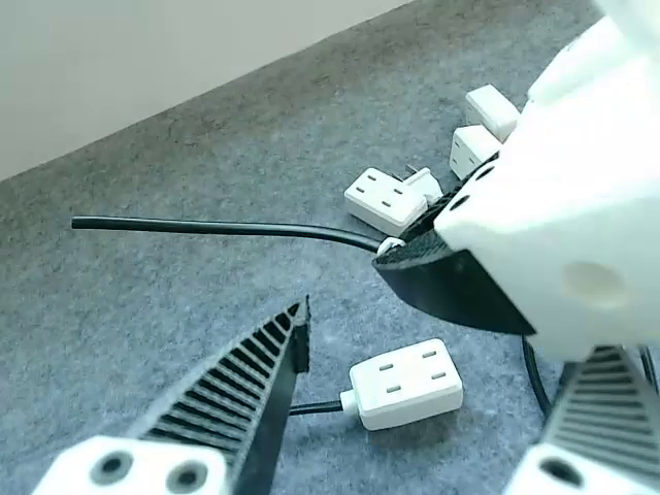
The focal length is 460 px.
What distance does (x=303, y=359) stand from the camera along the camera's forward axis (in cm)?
12.4

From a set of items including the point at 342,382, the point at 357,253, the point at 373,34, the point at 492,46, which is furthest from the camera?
the point at 373,34

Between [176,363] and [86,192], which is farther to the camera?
[86,192]

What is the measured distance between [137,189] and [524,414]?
33.3cm

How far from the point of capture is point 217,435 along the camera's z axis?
0.085m

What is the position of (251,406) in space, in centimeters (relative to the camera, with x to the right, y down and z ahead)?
(-1.6, 3.2, 9.3)

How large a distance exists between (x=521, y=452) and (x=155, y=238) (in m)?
0.278

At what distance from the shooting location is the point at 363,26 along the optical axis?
498 millimetres

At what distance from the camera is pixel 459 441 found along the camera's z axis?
8.66 inches

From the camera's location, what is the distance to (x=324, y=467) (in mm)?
224

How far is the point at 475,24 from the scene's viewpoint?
0.453 m

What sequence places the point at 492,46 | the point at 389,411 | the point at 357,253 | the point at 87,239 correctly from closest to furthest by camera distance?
1. the point at 389,411
2. the point at 357,253
3. the point at 87,239
4. the point at 492,46

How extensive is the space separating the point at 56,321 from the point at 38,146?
211mm

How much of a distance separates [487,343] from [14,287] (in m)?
0.333

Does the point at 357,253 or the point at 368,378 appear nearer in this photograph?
the point at 368,378

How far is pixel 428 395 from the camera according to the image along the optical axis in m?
0.213

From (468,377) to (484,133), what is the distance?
162 mm

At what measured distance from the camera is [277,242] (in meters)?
0.325

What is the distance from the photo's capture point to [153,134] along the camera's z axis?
445 millimetres

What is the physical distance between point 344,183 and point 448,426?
0.190 meters

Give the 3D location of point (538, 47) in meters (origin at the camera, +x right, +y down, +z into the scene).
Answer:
(0.180, -0.172, 0.405)

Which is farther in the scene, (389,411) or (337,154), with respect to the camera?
(337,154)

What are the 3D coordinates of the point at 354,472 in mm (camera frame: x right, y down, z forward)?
(11, 106, 220)
